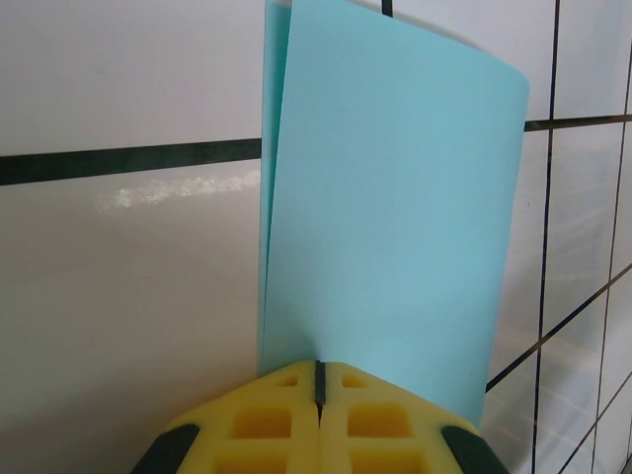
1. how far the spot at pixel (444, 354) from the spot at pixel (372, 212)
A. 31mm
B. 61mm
B. 61mm
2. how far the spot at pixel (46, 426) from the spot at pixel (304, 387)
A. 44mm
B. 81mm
A. 44mm
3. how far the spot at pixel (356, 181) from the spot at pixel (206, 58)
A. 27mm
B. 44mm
B. 44mm
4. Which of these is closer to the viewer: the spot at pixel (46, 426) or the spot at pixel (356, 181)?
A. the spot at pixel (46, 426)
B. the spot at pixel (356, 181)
A. the spot at pixel (46, 426)
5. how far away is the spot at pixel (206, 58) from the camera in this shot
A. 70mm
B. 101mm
A. 70mm
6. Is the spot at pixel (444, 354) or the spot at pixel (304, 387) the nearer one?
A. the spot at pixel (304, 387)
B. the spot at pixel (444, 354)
A. the spot at pixel (304, 387)
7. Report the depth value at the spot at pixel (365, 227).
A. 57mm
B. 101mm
B. 101mm
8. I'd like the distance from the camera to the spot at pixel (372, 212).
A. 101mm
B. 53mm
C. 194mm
A. 101mm
